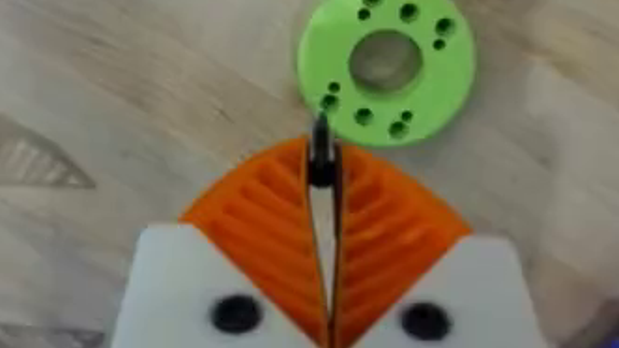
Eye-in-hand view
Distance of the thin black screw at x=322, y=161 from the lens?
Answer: 18.1cm
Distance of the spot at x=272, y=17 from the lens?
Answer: 35.1cm
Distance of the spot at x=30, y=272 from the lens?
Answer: 42.4cm
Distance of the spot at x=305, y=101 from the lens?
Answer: 35.0cm
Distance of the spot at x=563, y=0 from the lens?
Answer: 33.9cm
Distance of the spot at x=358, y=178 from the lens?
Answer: 17.6cm
